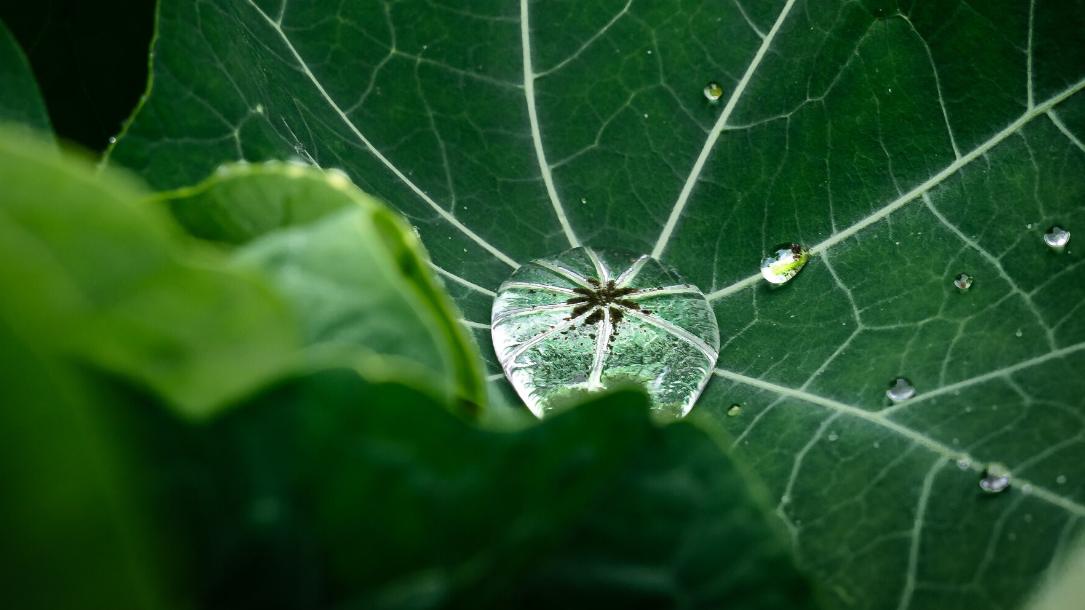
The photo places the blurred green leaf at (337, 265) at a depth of 54 millimetres.
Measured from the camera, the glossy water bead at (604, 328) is 91 millimetres away.
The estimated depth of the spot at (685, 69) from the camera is 94 millimetres.
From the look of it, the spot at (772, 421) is 85 millimetres from the camera.
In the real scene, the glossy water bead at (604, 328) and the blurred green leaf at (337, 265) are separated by 40 millimetres, point to point.
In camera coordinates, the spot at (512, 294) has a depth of 93 millimetres.
